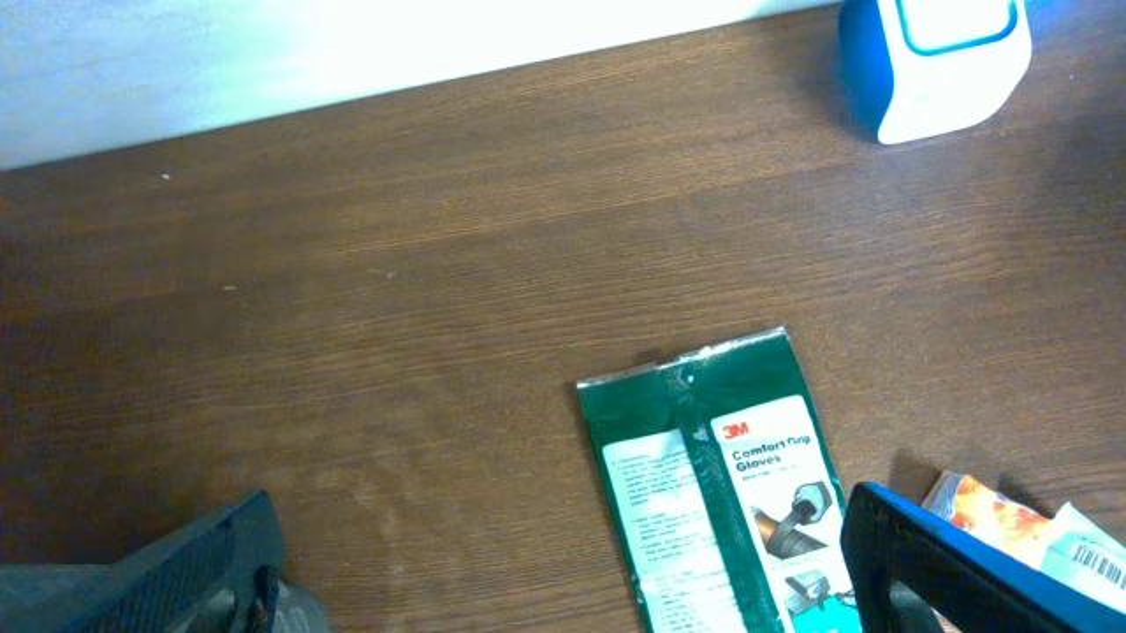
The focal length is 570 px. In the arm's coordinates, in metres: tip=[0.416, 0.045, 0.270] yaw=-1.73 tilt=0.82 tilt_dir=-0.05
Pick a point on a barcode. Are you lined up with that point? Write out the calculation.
Barcode: at (1093, 560)
Going straight down, the gripper lands at: (610, 526)
Gap right in the picture ≈ 0.258 m
Gap up in the picture ≈ -0.015 m
Picture right, in the arm's axes = (cos(yaw), sin(yaw)) = (cos(-1.73), sin(-1.73)) = (-0.159, -0.987)
Picture up, in the arm's axes = (-sin(yaw), cos(yaw)) = (0.987, -0.159)
Move = gap right × picture right + gap up × picture up = 0.258 × (-0.159, -0.987) + (-0.015) × (0.987, -0.159) = (-0.056, -0.252) m
Goal = tip + move = (0.416, 0.045) + (-0.056, -0.252) = (0.360, -0.207) m
Distance to move = √((-0.056)² + (-0.252)²) = 0.258 m
Lined up (within 0.02 m)? 0.258 ≥ 0.02, so no
